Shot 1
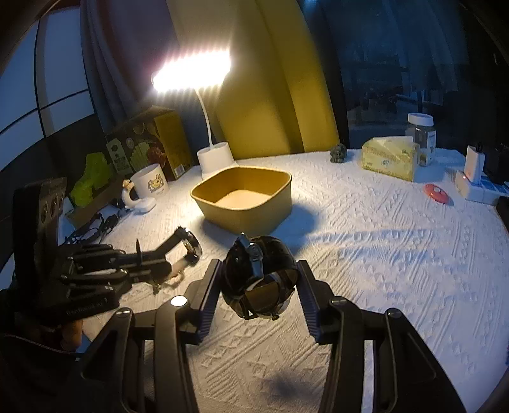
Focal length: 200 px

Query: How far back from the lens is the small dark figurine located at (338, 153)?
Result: About 401 mm
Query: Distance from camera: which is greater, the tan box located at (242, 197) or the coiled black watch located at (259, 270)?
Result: The tan box
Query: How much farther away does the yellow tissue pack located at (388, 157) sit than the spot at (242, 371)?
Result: About 176 mm
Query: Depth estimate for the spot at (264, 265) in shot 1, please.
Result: About 87 mm
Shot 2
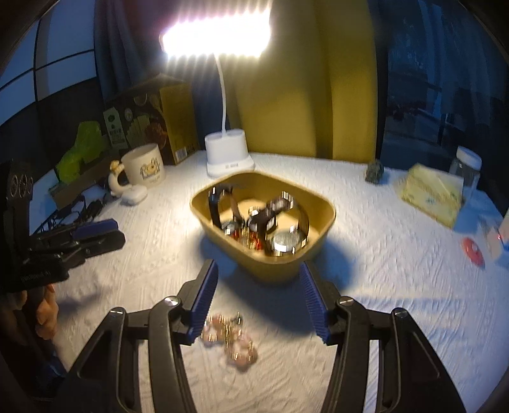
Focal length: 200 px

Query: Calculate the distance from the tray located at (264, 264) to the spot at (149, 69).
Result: About 655 mm
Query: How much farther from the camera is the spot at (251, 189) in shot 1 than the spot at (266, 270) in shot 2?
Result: 211 mm
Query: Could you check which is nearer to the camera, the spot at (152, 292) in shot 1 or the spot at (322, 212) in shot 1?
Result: The spot at (152, 292) in shot 1
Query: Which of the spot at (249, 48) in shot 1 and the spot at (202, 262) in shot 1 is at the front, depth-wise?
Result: The spot at (202, 262) in shot 1
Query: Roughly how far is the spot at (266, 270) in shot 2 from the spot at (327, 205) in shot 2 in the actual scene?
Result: About 100 mm
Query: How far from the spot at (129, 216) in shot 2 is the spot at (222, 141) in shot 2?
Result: About 245 mm
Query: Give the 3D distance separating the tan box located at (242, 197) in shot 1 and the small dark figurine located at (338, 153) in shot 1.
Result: About 239 mm
